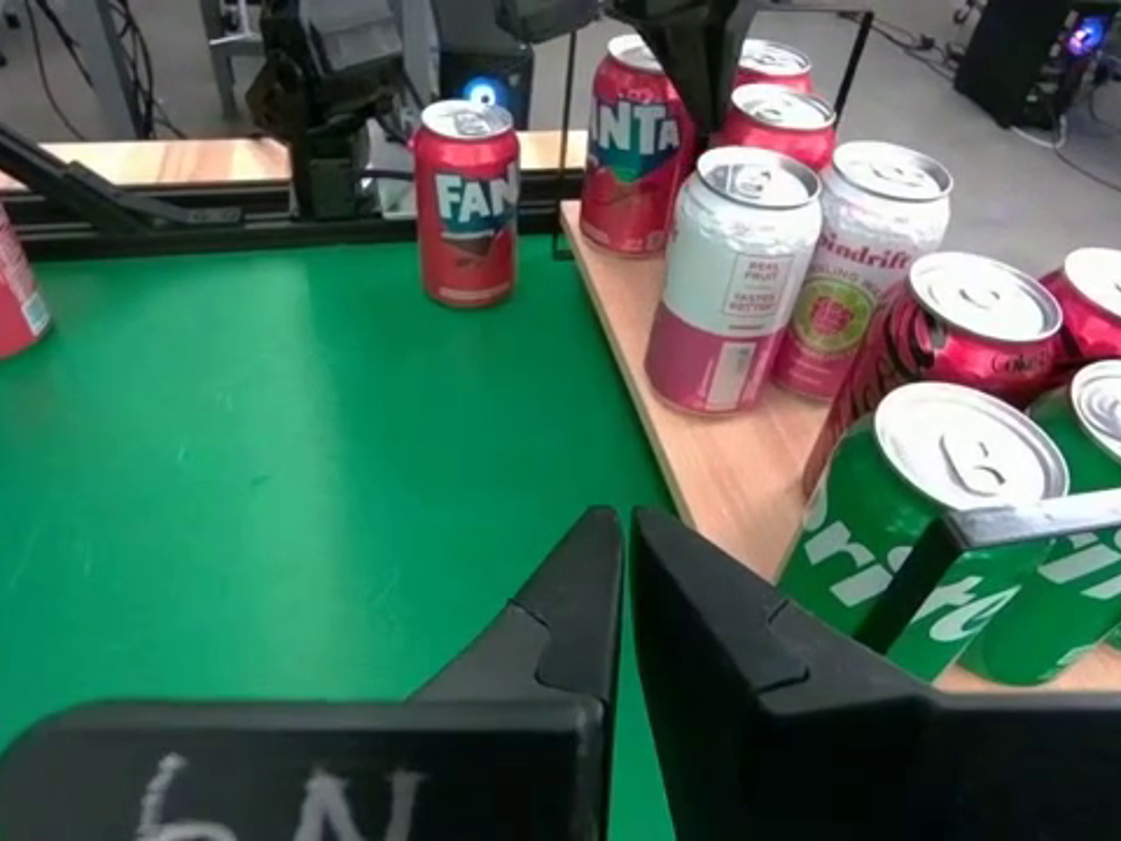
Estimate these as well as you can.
**Question:** What length does the red cola can located at <463, 141> have? Reply in plain English.
**Answer:** Measured end to end, the red cola can located at <463, 141> is approximately 12.7 cm.

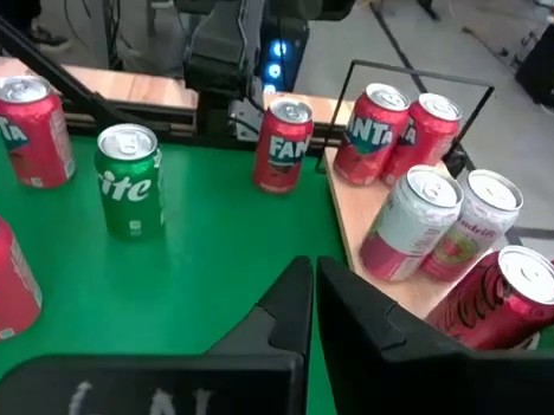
**Question:** What length does the green can located at <127, 157> have? Reply in plain English.
**Answer:** Measured end to end, the green can located at <127, 157> is approximately 12.7 cm.

